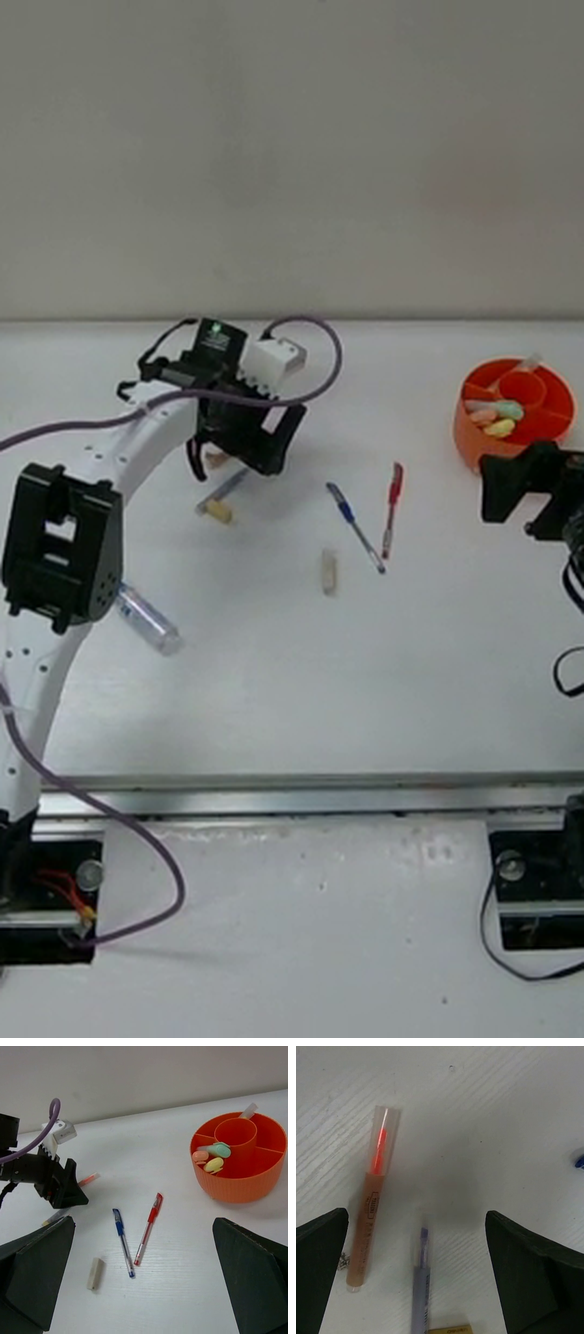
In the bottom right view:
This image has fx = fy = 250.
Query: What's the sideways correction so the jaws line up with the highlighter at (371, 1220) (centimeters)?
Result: 2.7 cm left
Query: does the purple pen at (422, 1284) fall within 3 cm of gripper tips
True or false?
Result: false
